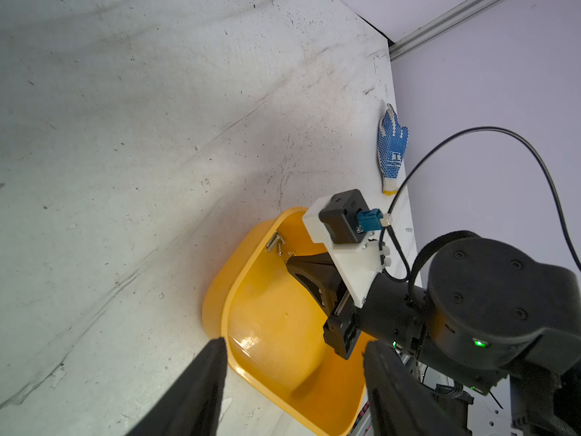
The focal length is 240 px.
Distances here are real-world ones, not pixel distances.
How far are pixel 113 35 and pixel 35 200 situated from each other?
14.1 centimetres

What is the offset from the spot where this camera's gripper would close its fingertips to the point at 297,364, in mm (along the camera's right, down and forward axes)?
(6, 129, 226)

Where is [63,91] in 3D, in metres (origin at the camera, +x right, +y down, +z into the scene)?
(-0.169, -0.089, 0.188)

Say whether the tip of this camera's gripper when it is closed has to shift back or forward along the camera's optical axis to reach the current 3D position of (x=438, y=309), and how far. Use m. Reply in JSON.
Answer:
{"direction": "forward", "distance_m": 0.044}

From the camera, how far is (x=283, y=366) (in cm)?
30.5

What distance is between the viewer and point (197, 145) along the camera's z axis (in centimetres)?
25.6

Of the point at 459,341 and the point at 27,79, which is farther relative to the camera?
the point at 27,79

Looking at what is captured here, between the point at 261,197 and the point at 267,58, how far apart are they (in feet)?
0.595

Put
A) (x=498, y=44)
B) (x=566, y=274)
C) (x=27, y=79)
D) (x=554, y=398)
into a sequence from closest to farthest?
(x=566, y=274), (x=554, y=398), (x=27, y=79), (x=498, y=44)

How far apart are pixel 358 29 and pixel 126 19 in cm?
47.4

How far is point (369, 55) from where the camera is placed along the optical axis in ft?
1.805

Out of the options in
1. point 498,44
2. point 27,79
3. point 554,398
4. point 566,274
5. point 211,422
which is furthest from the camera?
point 498,44

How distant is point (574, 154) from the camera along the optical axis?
0.474 metres

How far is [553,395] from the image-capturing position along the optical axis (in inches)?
5.61

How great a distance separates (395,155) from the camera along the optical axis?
1.788ft

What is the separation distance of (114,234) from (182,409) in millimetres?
179

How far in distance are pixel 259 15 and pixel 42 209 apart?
0.320 m

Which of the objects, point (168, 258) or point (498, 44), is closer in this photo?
point (168, 258)

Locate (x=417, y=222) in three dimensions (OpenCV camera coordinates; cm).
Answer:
(36.0, 1.1, 67.9)

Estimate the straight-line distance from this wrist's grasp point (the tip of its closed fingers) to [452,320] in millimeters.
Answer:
93

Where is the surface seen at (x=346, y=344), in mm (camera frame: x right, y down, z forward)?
(53, 113, 231)

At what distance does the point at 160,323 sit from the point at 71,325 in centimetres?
5.9

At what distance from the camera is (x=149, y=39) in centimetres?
23.2

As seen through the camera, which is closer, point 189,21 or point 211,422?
point 211,422

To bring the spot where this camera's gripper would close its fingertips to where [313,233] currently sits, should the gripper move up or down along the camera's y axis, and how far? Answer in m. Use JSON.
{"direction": "up", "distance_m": 0.037}

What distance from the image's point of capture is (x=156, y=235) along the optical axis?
0.730ft

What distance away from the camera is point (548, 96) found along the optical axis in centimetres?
49.2
